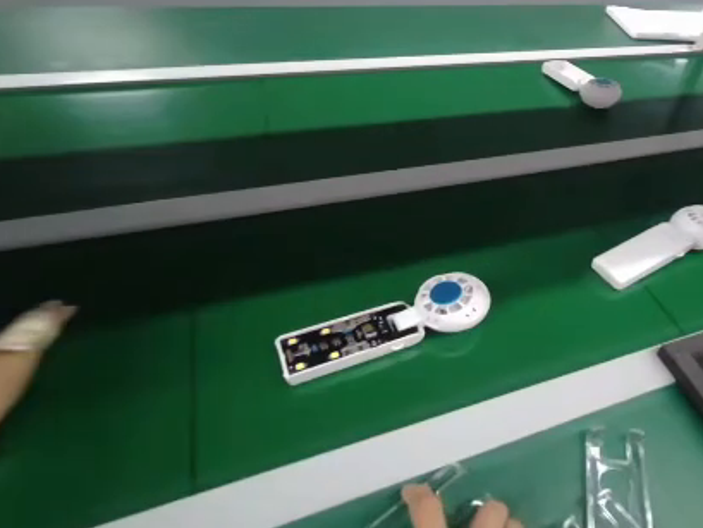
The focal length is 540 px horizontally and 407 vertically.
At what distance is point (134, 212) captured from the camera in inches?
23.87

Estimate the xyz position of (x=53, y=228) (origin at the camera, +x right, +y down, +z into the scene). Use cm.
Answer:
(-26.0, -5.5, 60.7)

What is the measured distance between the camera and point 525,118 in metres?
0.756

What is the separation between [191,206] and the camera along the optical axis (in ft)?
1.984

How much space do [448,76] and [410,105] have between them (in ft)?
0.359

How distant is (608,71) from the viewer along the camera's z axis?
92.7 cm

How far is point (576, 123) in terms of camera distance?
0.771 metres

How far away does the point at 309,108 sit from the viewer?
31.01 inches

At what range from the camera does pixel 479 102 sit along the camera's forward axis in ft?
2.519

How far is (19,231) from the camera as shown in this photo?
60.7 cm

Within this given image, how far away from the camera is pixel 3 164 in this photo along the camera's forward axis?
72.7cm

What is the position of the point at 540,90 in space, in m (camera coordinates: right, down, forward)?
(0.286, -0.359, 0.773)

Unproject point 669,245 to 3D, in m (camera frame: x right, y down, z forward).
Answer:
(0.327, -0.013, 0.517)
